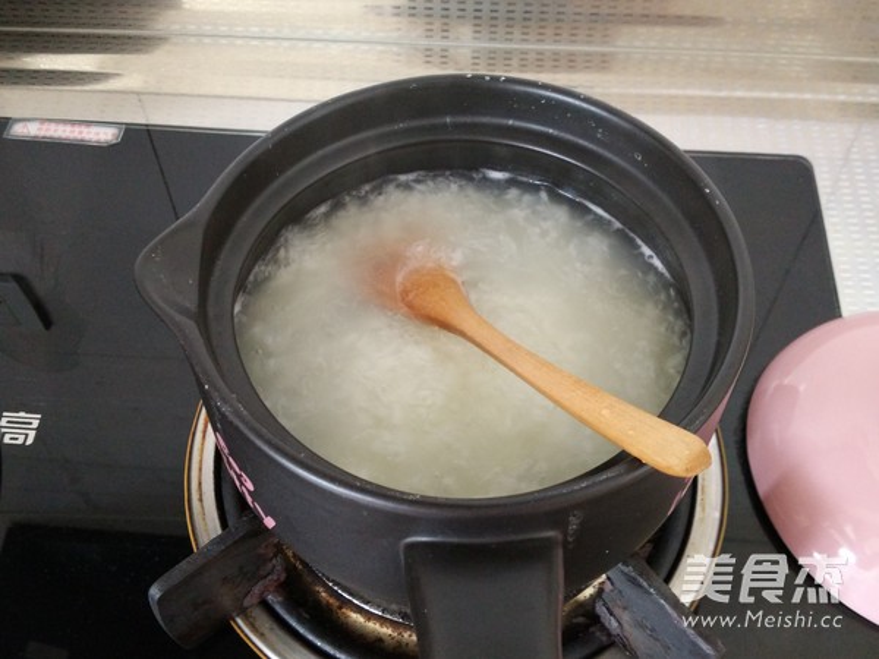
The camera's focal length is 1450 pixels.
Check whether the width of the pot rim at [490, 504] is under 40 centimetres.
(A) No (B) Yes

(B)

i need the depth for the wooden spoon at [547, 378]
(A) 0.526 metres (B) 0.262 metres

(A)

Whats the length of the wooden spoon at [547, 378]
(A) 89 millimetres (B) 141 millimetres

(B)

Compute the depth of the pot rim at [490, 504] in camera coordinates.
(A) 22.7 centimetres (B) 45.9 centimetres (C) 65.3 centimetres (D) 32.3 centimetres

(B)

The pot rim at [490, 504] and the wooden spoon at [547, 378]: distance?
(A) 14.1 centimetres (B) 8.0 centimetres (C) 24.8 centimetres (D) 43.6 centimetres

(B)

